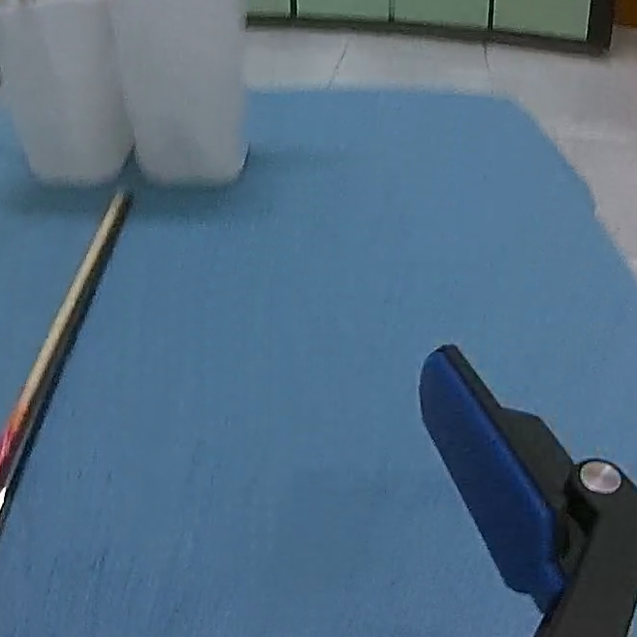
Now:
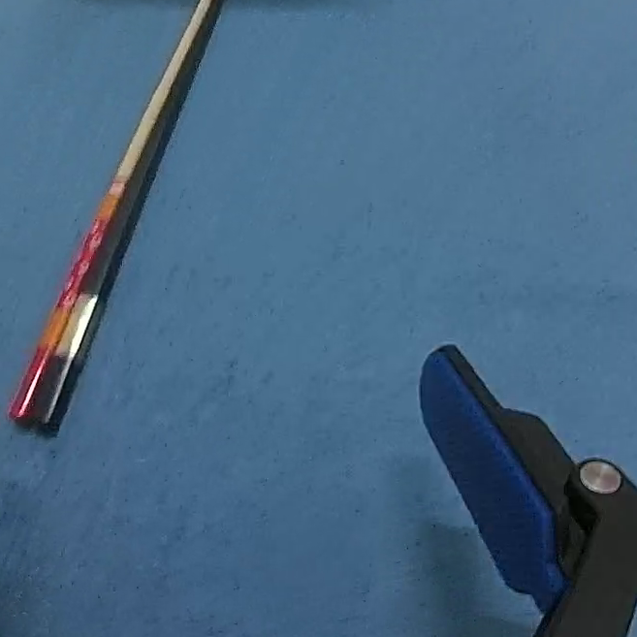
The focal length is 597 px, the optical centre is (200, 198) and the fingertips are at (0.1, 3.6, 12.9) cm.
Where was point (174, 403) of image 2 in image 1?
[74, 576]
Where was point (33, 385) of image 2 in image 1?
out of view
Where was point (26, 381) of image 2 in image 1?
out of view
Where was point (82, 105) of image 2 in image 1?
[1, 317]
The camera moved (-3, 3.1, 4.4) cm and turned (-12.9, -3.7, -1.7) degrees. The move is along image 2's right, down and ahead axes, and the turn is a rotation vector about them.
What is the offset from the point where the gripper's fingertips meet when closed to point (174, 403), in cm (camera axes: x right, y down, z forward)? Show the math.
In image 1: (74, 576)
Lens distortion: too large to triangulate
Depth ~ 14.8 cm
Right of the camera ~ -0.7 cm
Down from the camera ~ 5.3 cm
Offset = (right, down, depth) - fingertips = (-0.7, 5.3, 14.8) - (0.1, 3.6, 12.9) = (-0.8, 1.7, 1.9) cm
Would closing now pinch that exact spot? no
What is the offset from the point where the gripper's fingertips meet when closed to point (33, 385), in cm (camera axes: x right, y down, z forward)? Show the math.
In image 1: out of view, so can't triangulate
Depth ~ 14.9 cm
Right of the camera ~ -4.4 cm
Down from the camera ~ 5.0 cm
Offset = (right, down, depth) - fingertips = (-4.4, 5.0, 14.9) - (0.1, 3.6, 12.9) = (-4.5, 1.4, 2.0) cm
Would closing now pinch that exact spot? no
